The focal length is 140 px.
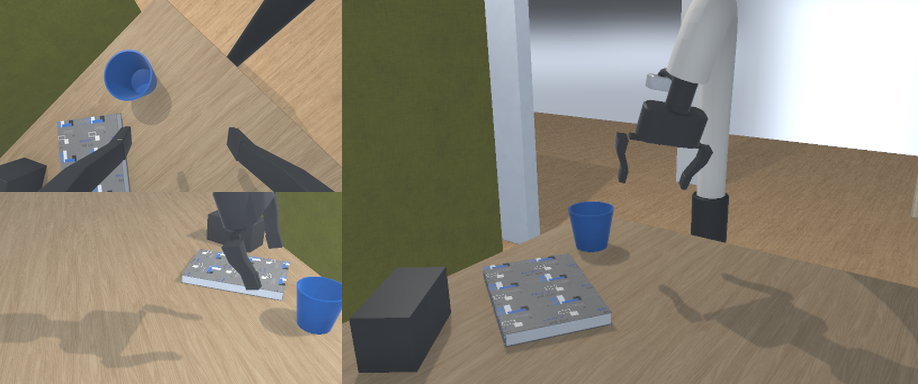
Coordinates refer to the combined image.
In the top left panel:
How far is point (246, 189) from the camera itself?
0.272 meters

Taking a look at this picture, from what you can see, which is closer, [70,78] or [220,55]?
[220,55]

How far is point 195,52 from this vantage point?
0.985 ft

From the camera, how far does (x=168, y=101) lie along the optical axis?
305 millimetres

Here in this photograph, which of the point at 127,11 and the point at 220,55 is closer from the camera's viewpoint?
the point at 220,55

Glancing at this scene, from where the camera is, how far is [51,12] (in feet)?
1.610

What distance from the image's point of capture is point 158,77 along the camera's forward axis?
312mm

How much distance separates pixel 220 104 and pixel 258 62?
73.3cm

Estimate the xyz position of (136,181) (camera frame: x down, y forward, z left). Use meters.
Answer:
(0.185, 0.310, 0.075)

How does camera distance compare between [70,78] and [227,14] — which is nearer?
[70,78]

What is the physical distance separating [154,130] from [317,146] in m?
0.302

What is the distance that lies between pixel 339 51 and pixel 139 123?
113.3cm

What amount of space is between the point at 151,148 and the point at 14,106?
31.24 inches

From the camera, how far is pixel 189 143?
0.964 feet

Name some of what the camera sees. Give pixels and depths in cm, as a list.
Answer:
- book [88, 141]: 31.2 cm
- cup [129, 76]: 30.9 cm

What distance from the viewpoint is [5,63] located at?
0.511 m

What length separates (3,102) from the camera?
0.623 metres

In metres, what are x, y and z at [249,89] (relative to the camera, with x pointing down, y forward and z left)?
(-0.014, 0.279, -0.153)
